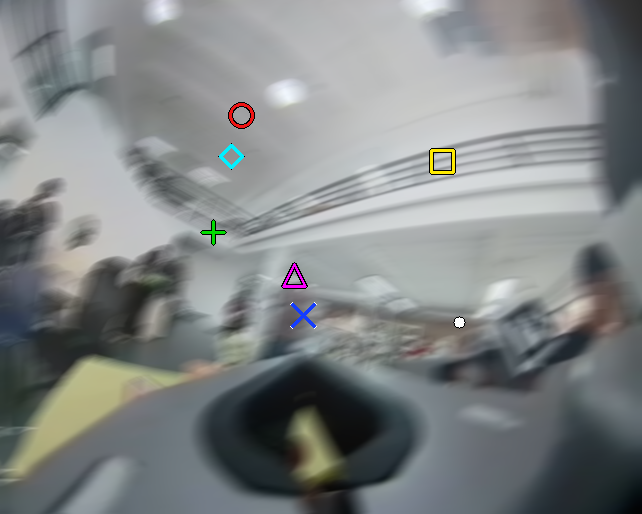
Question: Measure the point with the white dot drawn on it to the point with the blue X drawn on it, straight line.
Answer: approximately 6.47 m

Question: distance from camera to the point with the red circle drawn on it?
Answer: approximately 4.03 m

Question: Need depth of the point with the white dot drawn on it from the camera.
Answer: approximately 5.61 m

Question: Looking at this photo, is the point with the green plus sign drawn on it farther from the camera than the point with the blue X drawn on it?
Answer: yes

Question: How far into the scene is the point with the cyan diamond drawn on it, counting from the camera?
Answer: approximately 5.23 m

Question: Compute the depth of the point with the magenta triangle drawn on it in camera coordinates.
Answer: approximately 5.50 m

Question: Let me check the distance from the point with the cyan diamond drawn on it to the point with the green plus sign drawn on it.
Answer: approximately 2.77 m

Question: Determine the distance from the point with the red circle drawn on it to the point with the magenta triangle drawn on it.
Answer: approximately 4.95 m

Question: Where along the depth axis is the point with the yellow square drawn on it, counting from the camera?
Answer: approximately 2.25 m

